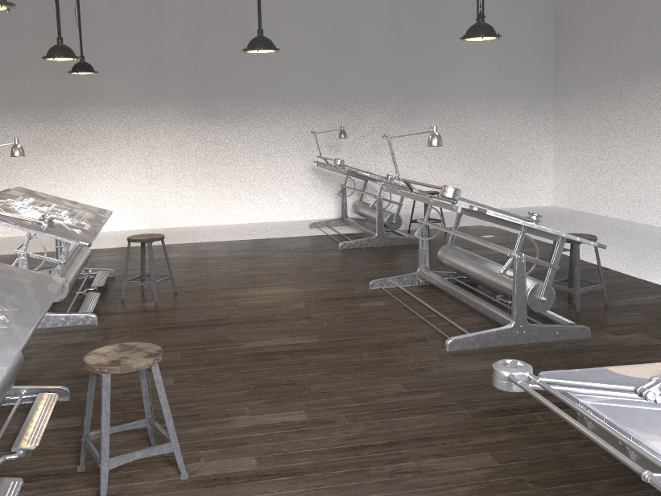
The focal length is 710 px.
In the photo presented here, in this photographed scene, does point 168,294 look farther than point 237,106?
No

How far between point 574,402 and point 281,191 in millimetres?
9016

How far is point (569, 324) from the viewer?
4.67 metres

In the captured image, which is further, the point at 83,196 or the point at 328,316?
the point at 83,196

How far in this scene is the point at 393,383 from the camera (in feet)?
12.9

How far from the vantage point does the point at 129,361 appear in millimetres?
2807

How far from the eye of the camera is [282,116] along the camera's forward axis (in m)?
10.3

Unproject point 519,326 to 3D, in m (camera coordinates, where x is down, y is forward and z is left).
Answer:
(0.49, 4.55, -1.19)

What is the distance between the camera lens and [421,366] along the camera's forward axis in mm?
4209

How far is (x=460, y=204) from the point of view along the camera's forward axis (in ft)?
14.4

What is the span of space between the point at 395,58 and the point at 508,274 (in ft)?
20.8

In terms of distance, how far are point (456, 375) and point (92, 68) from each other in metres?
5.16

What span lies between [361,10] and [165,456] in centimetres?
851

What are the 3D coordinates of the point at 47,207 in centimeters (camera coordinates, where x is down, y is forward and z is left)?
(-35, 604, 243)

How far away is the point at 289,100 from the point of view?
1031 cm

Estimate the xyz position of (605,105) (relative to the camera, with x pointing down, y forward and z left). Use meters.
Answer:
(-1.97, 9.93, -3.81)

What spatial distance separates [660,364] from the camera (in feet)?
6.18

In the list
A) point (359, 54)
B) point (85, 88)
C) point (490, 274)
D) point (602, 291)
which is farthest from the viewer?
point (359, 54)

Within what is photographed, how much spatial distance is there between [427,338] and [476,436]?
147 cm

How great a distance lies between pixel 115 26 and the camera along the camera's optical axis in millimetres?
9609

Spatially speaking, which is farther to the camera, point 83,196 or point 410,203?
point 410,203

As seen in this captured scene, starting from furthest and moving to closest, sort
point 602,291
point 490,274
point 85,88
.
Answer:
1. point 85,88
2. point 602,291
3. point 490,274

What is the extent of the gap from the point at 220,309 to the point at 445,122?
251 inches
